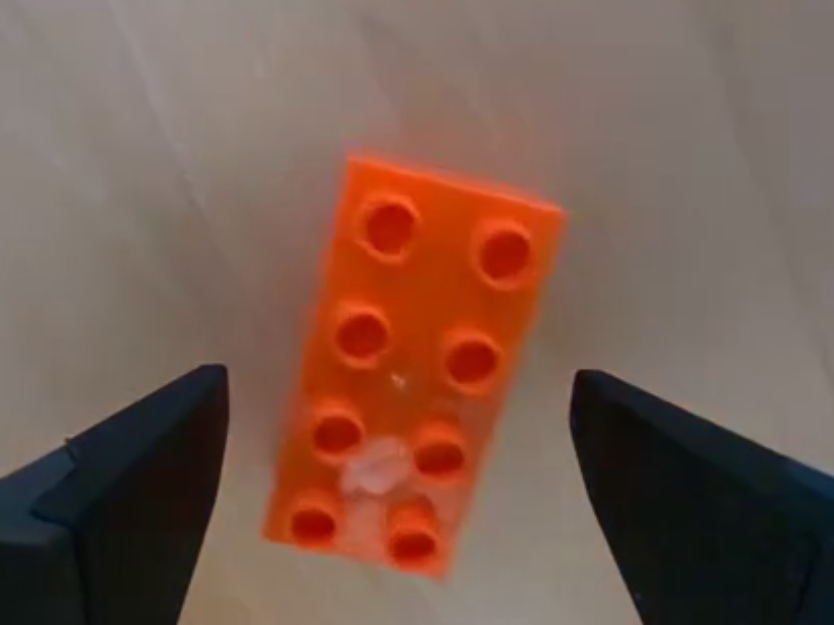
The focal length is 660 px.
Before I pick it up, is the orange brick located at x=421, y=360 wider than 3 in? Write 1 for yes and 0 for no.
0
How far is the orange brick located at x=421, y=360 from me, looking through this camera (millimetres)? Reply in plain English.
The z-distance from the camera to the orange brick located at x=421, y=360 is 108 mm.
